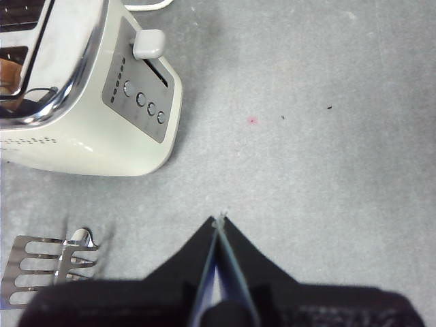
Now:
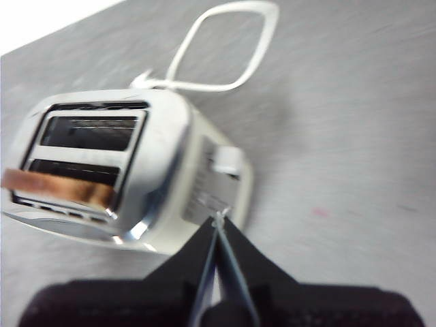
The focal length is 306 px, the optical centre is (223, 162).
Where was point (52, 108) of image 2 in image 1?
out of view
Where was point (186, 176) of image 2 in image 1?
[104, 52]
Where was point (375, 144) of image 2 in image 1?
[299, 55]
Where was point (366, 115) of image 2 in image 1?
[291, 28]
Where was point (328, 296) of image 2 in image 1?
on the gripper
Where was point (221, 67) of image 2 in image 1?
out of view
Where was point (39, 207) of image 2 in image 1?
out of view
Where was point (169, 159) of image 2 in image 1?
[83, 32]
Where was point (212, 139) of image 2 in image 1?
[133, 25]
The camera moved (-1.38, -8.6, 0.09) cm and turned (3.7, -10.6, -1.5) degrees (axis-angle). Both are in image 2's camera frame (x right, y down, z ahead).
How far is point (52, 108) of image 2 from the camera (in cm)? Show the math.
In image 1: out of view, so can't triangulate
Depth ≈ 35.9 cm
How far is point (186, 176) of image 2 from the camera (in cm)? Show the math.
In image 1: (104, 52)
Lens distortion: small
With the camera's turn undone = (104, 52) rotated by (-3.7, 10.6, 1.5) degrees = (170, 77)
Disparity in y = 77 − 176 = -99 px
Pixels from centre = 77 − 162 = -85 px
Depth = (focal length × move down − pixels from centre × move ahead) ÷ disparity = (306 × (-8.6) − (-85) × 0.09) ÷ (-99) = (-2631.6 − (-7.65)) ÷ (-99) = -2623.95 ÷ (-99) = 26.5 cm
